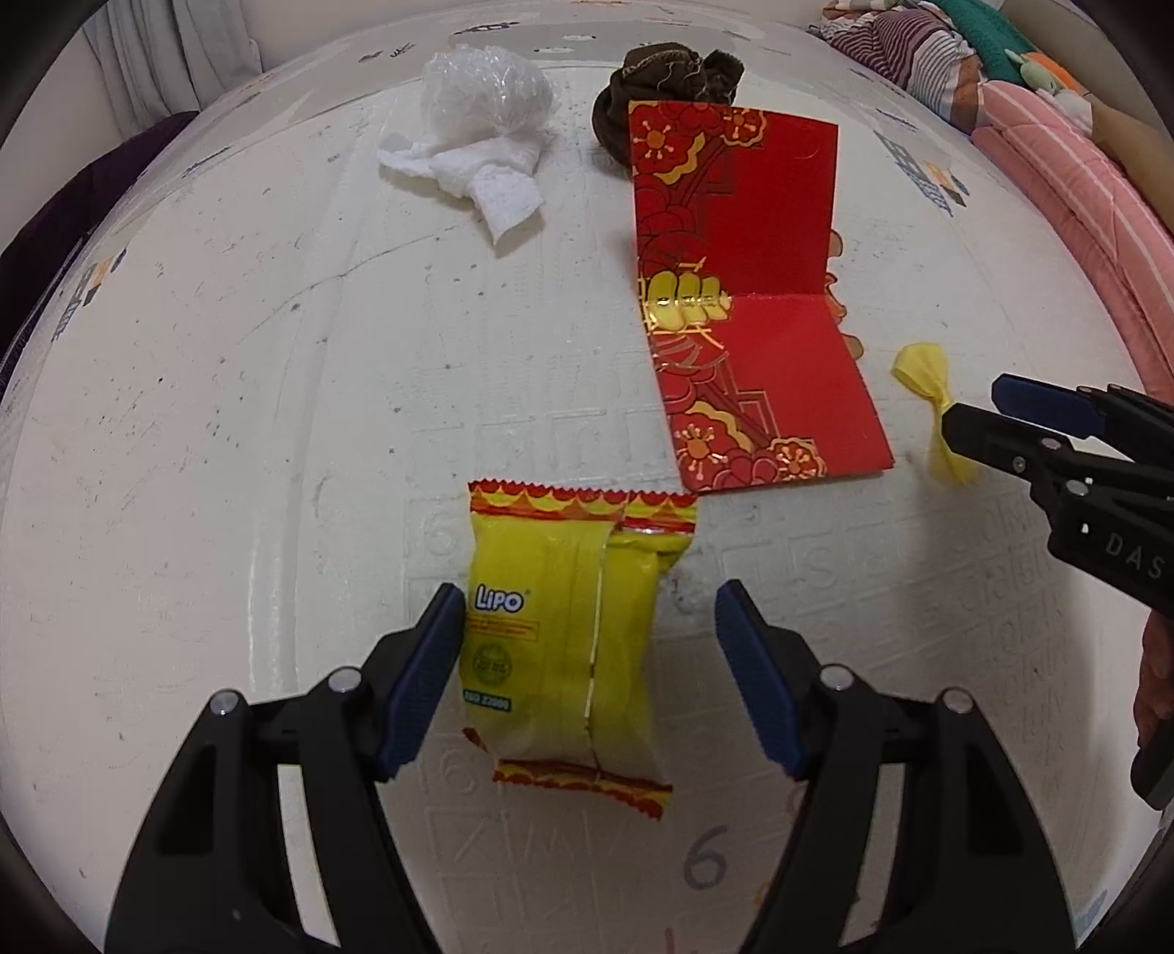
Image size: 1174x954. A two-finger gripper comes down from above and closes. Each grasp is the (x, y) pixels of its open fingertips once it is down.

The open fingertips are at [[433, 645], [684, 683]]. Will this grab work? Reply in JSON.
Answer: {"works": true}

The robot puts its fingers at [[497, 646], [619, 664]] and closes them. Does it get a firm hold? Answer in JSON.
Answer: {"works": false, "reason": "too_narrow"}

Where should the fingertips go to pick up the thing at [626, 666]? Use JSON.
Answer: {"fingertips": [[436, 622], [682, 654]]}

